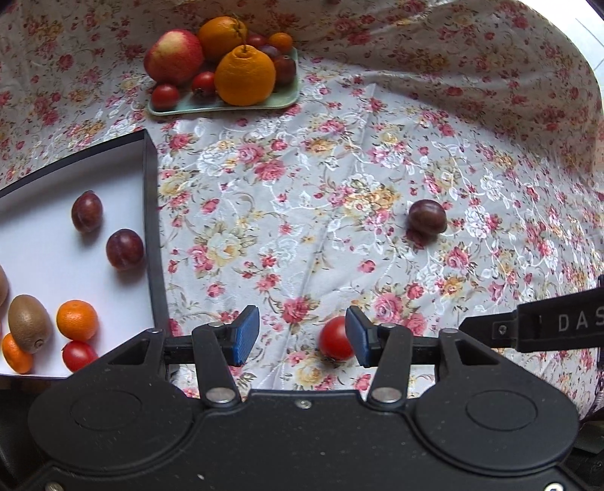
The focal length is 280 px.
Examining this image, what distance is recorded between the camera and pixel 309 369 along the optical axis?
21.0 cm

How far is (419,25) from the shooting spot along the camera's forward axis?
0.838 feet

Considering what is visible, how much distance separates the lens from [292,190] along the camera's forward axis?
0.855 feet

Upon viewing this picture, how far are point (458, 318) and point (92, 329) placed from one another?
332mm

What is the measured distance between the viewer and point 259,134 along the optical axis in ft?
0.92

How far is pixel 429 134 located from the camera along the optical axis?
310 millimetres

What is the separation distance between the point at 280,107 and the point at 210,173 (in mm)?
108

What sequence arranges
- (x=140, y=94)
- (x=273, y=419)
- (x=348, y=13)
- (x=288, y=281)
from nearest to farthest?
(x=273, y=419) → (x=288, y=281) → (x=348, y=13) → (x=140, y=94)

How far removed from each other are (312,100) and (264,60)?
7.9 cm

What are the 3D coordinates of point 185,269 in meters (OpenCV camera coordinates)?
(-0.102, 0.020, 0.225)

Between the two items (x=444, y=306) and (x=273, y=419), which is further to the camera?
(x=444, y=306)

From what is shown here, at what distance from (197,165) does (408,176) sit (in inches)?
8.65

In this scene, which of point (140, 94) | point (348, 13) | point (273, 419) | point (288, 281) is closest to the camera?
point (273, 419)

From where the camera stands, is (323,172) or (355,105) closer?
(323,172)

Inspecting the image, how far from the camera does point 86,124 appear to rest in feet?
0.88

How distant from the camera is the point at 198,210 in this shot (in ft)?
0.80

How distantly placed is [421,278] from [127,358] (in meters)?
0.24

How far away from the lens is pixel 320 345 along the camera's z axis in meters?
0.20

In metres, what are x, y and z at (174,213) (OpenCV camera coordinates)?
(-0.120, -0.030, 0.240)

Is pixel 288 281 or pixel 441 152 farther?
pixel 441 152

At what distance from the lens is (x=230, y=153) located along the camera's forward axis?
26.7 cm

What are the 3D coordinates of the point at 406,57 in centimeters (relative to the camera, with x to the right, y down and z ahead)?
(14.0, -26.0, 30.7)

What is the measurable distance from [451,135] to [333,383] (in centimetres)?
33.0
